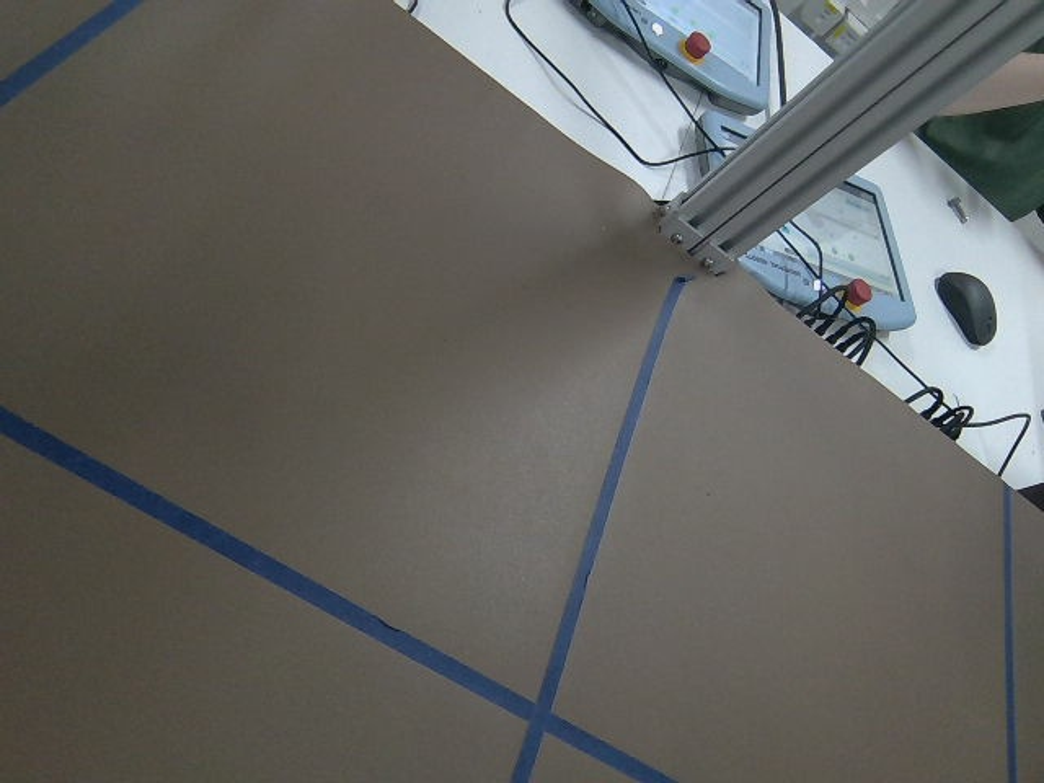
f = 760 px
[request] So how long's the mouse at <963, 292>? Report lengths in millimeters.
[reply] 101 millimeters end to end.
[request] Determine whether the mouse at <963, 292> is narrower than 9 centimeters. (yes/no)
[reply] yes
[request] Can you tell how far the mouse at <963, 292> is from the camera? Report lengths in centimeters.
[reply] Roughly 100.2 centimeters from the viewpoint.
